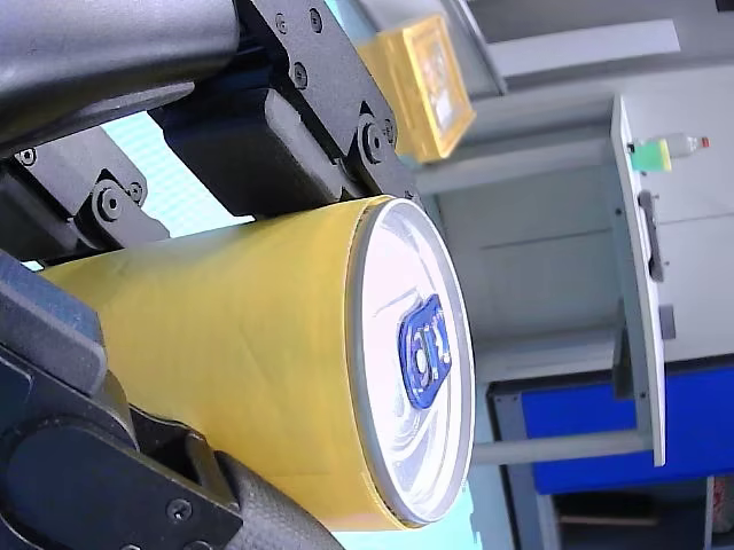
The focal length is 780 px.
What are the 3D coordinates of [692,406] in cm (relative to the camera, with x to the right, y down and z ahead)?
(133.9, 32.8, 240.9)

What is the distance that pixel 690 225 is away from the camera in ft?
7.240

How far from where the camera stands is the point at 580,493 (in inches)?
126.65

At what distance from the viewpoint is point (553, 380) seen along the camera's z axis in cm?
260.8

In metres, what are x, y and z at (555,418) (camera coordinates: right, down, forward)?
(0.866, 0.377, 2.637)

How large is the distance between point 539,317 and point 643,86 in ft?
2.873

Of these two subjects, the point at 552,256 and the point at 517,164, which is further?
the point at 552,256

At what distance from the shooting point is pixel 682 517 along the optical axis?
3.052 metres

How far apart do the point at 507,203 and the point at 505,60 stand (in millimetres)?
522

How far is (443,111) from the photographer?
1.700 meters

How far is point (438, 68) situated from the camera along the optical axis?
1732 mm

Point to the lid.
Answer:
(423, 350)

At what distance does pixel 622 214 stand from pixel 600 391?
1.144 metres

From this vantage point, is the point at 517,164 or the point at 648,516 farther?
the point at 648,516

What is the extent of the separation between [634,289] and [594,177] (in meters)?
0.780

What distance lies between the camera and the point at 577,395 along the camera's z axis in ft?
8.425

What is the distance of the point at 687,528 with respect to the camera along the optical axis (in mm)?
3049
